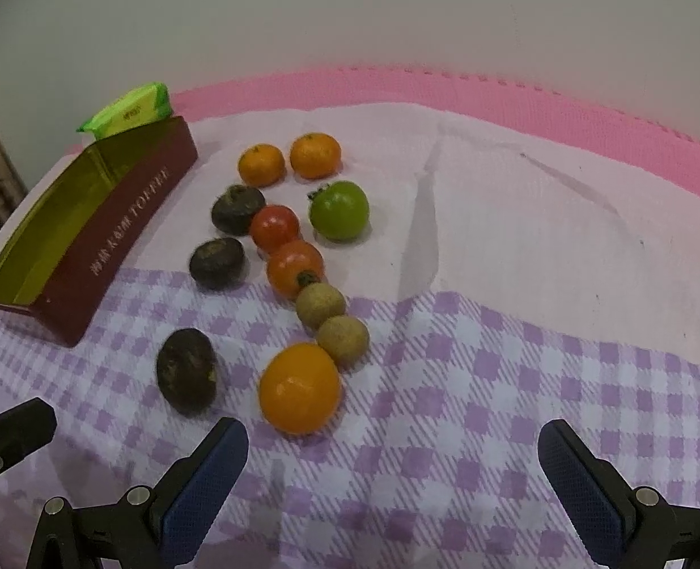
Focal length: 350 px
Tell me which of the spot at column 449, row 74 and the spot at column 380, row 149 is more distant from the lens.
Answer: The spot at column 449, row 74 is the farther one.
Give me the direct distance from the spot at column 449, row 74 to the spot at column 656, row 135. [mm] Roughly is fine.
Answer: Approximately 311 mm.
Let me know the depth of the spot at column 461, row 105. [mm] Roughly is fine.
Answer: 352 mm.
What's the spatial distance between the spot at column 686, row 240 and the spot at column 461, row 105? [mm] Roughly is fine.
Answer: That's roughly 280 mm.
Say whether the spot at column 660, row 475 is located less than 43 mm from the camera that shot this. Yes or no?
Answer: No
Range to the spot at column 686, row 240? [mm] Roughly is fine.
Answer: The spot at column 686, row 240 sits about 202 mm away.
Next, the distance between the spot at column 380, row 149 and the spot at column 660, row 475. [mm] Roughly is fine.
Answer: Best guess: 314 mm.
